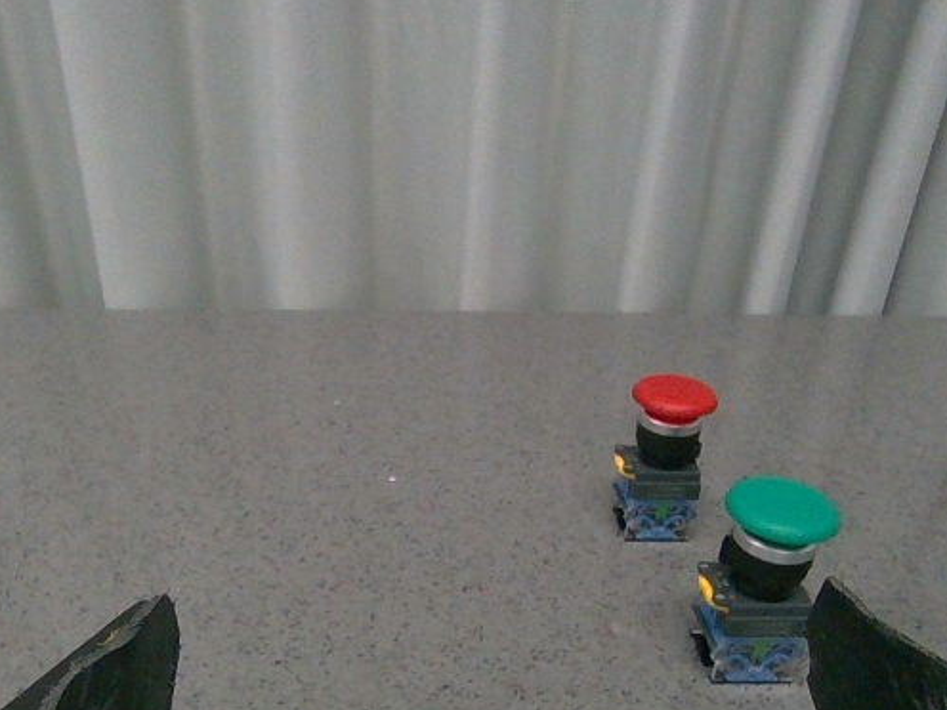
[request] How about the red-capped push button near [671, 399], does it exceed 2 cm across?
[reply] Yep.
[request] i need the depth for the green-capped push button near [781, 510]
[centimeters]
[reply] 26.1 cm from the camera.
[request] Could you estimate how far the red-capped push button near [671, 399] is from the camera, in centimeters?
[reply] The depth is 33.7 cm.
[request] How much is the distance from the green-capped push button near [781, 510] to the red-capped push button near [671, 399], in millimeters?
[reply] Roughly 88 mm in a straight line.
